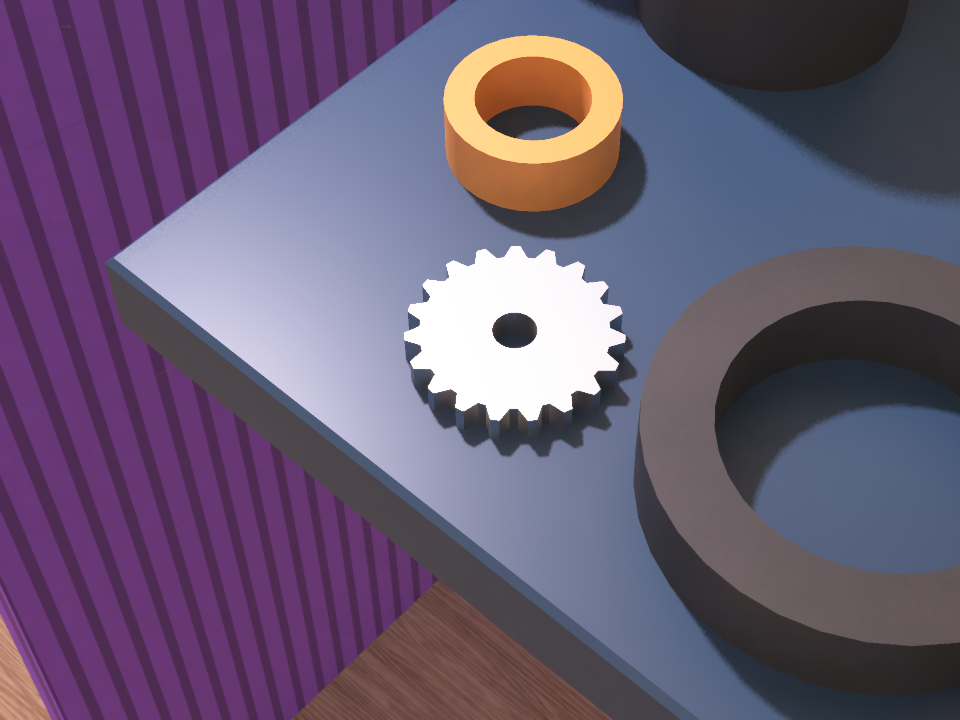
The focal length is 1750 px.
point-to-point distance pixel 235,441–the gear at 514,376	0.503 meters
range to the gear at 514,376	0.432 meters
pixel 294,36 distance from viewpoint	0.759 meters
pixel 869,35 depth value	0.494 meters
